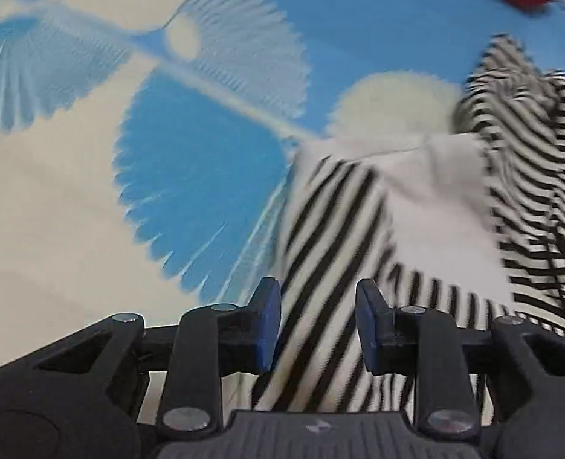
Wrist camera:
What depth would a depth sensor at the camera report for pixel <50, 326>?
I'd estimate 257 millimetres.

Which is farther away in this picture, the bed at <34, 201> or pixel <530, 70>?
Pixel <530, 70> lies farther out.

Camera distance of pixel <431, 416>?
63 millimetres or so.

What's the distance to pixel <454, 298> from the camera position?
Estimated at 332 millimetres.

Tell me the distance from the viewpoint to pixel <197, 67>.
The camera is 367 millimetres from pixel <197, 67>.

